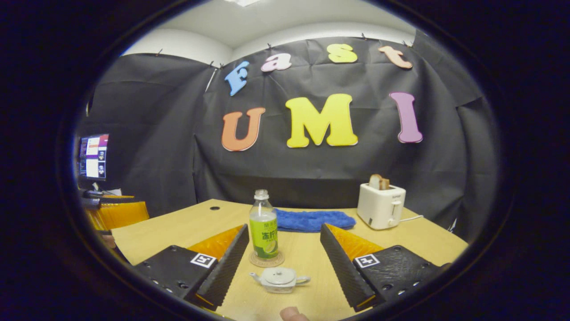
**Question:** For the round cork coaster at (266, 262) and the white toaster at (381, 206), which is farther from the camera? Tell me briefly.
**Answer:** Farther: the white toaster

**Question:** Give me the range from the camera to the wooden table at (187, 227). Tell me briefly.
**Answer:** Approximately 41.8 centimetres.

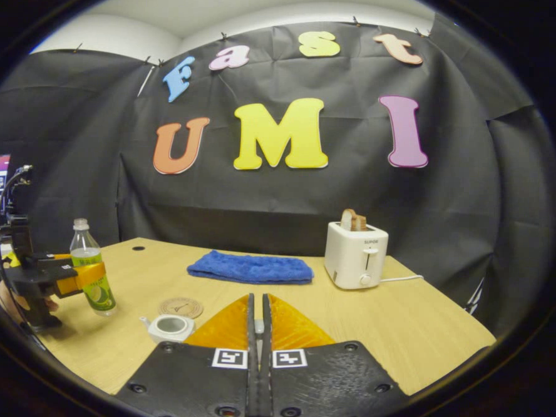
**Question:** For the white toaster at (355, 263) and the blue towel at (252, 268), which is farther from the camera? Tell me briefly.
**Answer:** Farther: the blue towel

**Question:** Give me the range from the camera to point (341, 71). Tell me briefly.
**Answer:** Approximately 62.6 centimetres.

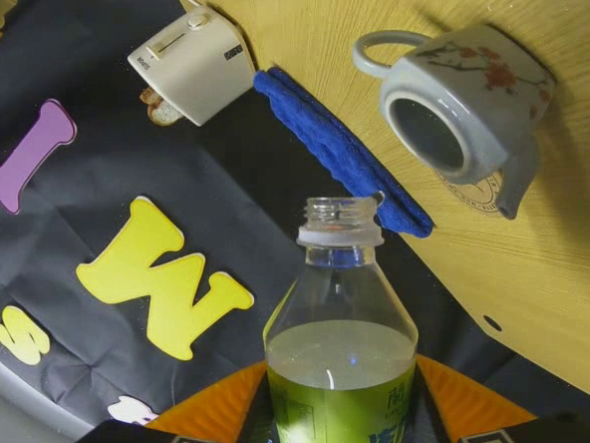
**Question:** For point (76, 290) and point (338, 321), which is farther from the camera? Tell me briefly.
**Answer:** Farther: point (76, 290)

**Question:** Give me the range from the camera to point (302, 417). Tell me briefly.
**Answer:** Approximately 9.2 centimetres.

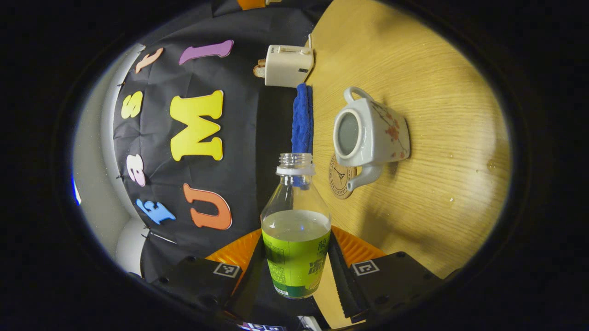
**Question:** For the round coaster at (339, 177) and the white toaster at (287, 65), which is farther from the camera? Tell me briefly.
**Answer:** Farther: the white toaster

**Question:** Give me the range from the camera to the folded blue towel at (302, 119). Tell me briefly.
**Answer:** Approximately 39.8 centimetres.

